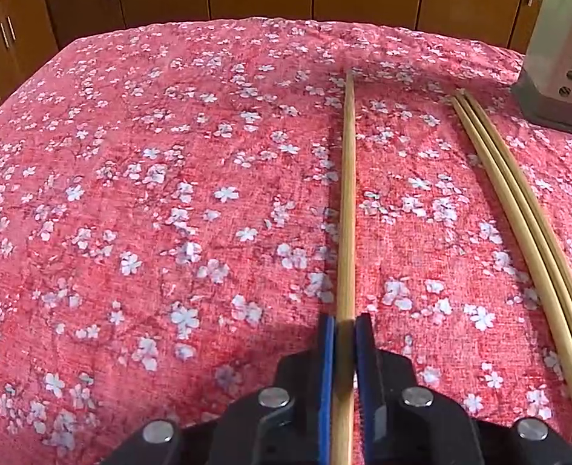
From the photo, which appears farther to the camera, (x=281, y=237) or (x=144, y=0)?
(x=144, y=0)

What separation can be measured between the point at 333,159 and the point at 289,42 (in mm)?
164

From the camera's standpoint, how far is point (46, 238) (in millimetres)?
165

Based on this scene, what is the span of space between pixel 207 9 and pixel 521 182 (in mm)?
1386

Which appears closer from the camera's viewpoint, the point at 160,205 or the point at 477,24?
the point at 160,205

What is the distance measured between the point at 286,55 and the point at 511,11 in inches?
50.85

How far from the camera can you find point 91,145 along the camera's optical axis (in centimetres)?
21.2

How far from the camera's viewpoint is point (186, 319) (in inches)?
5.37

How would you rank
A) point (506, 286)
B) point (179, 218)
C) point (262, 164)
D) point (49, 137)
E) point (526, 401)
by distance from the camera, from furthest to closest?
point (49, 137), point (262, 164), point (179, 218), point (506, 286), point (526, 401)

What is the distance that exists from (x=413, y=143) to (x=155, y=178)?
0.469ft

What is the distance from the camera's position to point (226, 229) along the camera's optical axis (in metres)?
0.163

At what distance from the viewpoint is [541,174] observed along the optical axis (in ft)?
0.593

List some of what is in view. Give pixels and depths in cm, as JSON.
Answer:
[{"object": "floral tablecloth", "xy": [132, 203], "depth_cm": 17.7}, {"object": "single bamboo chopstick", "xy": [347, 217], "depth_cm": 16.0}]

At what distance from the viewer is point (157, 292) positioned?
5.69 inches

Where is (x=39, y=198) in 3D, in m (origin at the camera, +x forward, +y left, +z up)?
(0.186, 0.148, 0.020)

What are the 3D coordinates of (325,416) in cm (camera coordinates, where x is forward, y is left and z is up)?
(7.5, -0.8, -4.1)

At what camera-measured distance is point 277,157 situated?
192mm

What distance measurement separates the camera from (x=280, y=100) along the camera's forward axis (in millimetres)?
230
